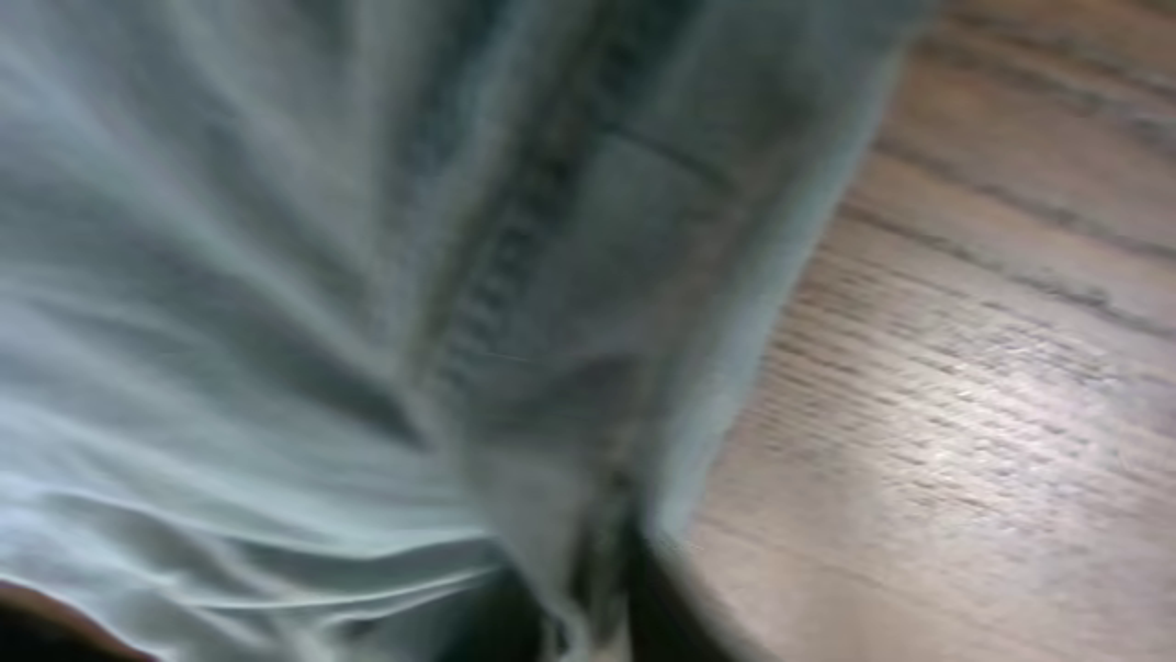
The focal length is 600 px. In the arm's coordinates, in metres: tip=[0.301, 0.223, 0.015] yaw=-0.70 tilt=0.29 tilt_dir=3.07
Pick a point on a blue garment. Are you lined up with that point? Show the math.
Blue garment: pixel (410, 230)
Going straight down, the gripper lands at: (604, 472)
Offset right in the picture ≈ -0.033 m
Offset up in the picture ≈ 0.042 m
Picture right, in the arm's axes = (cos(yaw), sin(yaw)) = (cos(-0.70), sin(-0.70)) = (0.765, -0.644)
Picture up, in the arm's axes = (-sin(yaw), cos(yaw)) = (0.644, 0.765)
Move = offset right × picture right + offset up × picture up = -0.033 × (0.765, -0.644) + 0.042 × (0.644, 0.765) = (0.002, 0.053) m
New position = tip + move = (0.301, 0.223) + (0.002, 0.053) = (0.303, 0.276) m
Length of the move = √(0.002² + 0.053²) = 0.053 m
Lined up (within 0.02 m)? 0.053 ≥ 0.02, so no
